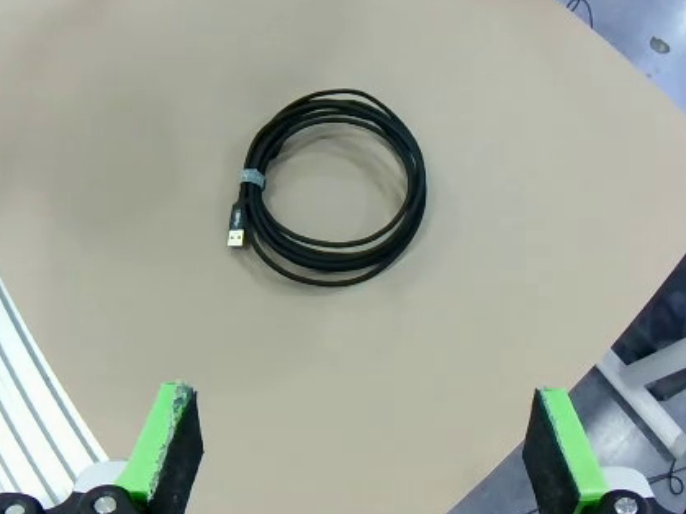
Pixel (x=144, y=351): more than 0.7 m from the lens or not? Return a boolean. false
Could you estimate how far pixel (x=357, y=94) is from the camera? ~0.482 m
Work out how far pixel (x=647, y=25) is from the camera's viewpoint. ~1.819 m
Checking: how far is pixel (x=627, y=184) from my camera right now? ~0.487 m
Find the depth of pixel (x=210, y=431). ~0.390 m
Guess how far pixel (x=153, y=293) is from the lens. ~0.423 m
